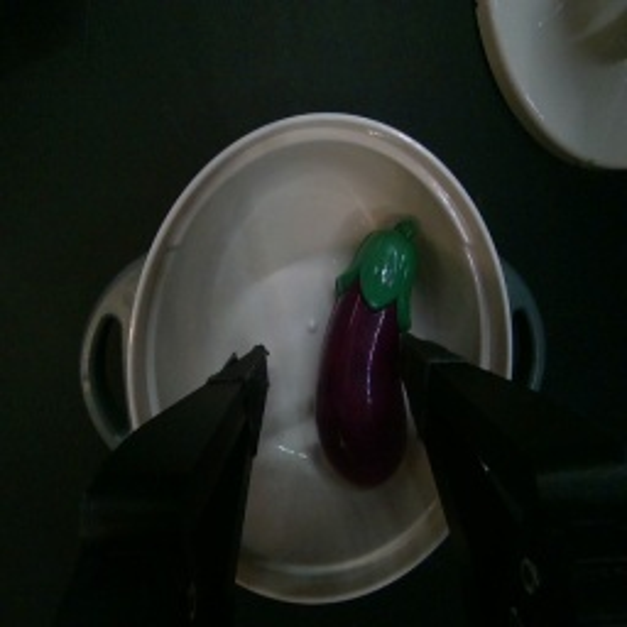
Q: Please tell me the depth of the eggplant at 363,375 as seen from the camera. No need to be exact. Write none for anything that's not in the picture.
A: 14 centimetres
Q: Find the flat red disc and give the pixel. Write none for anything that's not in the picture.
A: none
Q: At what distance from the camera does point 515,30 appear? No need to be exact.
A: 15 centimetres
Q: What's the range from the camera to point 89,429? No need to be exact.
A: 16 centimetres
